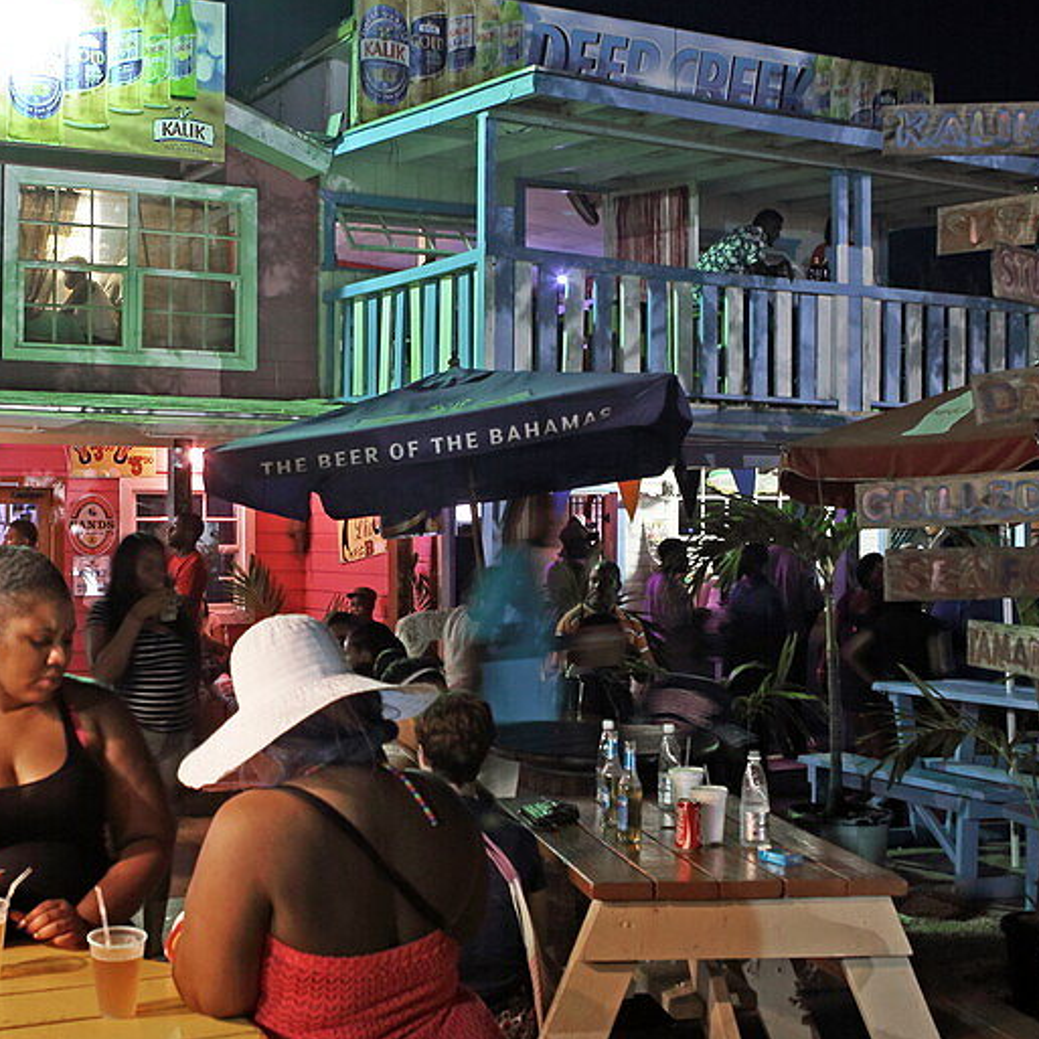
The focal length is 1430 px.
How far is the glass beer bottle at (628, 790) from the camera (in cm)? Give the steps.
Opposite edges: (630, 739), (625, 841)
Actual size ≈ 35.9 cm
Size in pixels = √((630 - 625)² + (841 - 739)²) = 102 px
Distance from the camera = focal length · actual size / size in pixels = 1430 · 35.9 / 102 = 503.3 cm
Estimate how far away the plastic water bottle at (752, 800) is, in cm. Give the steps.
Opposite edges: (756, 749), (755, 850)
Actual size ≈ 34.1 cm
Size in pixels = √((756 - 755)² + (850 - 749)²) = 101 px
Distance from the camera = focal length · actual size / size in pixels = 1430 · 34.1 / 101 = 482.8 cm
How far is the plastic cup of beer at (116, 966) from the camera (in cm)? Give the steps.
Opposite edges: (116, 925), (116, 1018)
Actual size ≈ 18.3 cm
Size in pixels = 1018 - 925 = 93 px
Distance from the camera = focal length · actual size / size in pixels = 1430 · 18.3 / 93 = 281.4 cm
